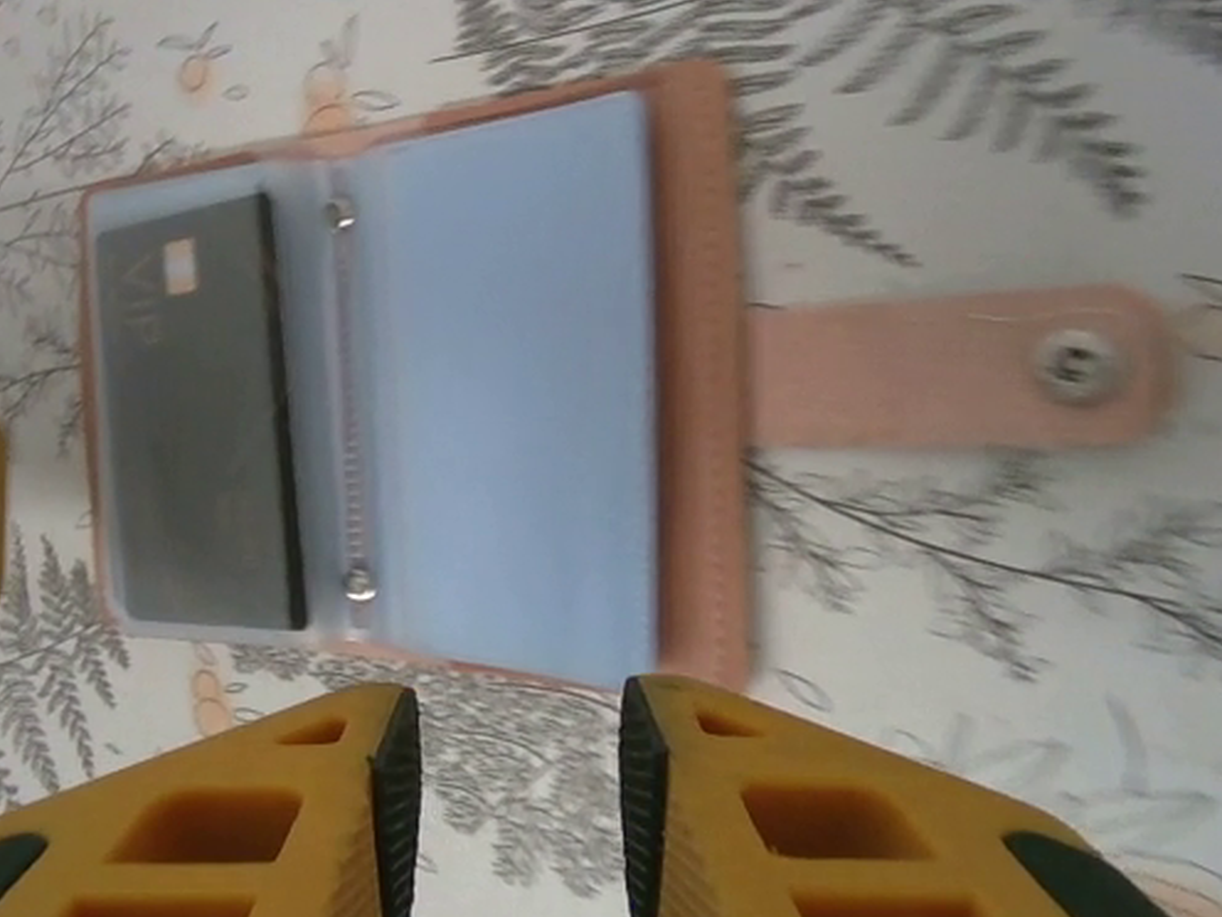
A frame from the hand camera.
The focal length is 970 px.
- The blue-grey page at <503, 304> — how long is it?
A. 19 cm
B. 10 cm
- B
